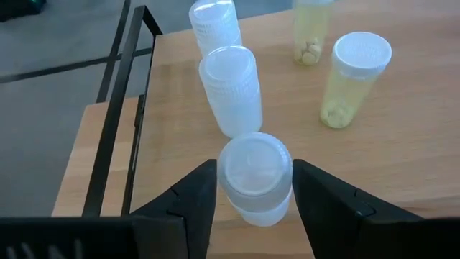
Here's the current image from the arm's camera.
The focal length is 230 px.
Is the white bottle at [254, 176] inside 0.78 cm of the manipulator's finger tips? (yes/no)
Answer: no
